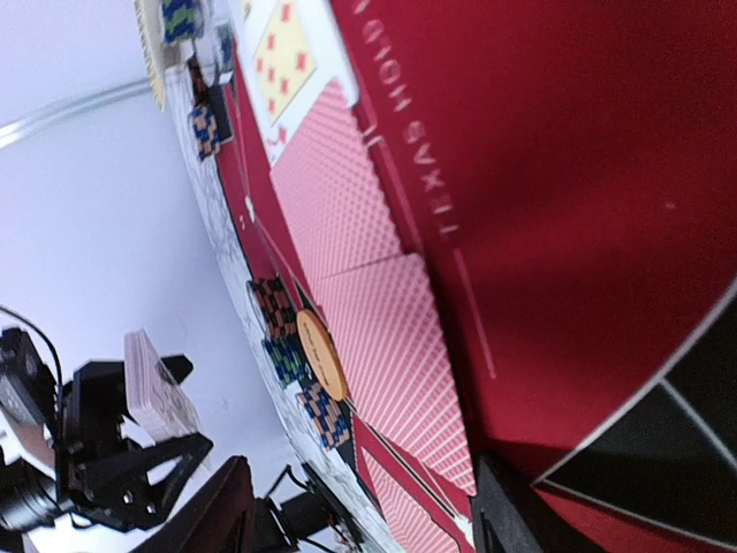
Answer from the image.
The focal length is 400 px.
* **estimated depth of the surface at column 370, row 445:** 0.18 m
* **estimated depth of the surface at column 471, row 312:** 0.08 m
* **estimated depth of the surface at column 234, row 493:** 0.08 m
